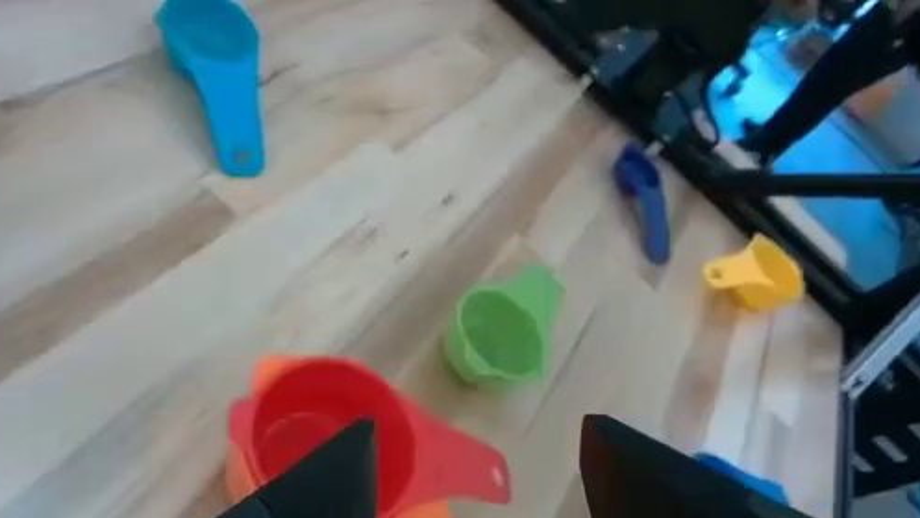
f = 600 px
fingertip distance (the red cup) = 18.6 centimeters
